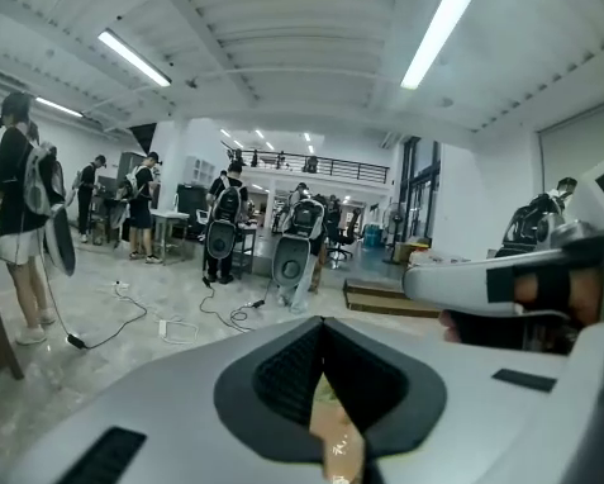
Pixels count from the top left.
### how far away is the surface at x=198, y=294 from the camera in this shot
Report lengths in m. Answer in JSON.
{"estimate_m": 1.951}

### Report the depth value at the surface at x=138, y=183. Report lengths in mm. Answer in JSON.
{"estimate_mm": 2220}

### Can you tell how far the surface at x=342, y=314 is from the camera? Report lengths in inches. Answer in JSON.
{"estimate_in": 79.9}

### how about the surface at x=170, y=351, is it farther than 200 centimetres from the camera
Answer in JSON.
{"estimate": false}

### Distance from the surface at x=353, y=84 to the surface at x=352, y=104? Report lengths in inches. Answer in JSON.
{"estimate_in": 18.0}

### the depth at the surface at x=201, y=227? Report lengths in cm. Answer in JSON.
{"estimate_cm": 317.9}

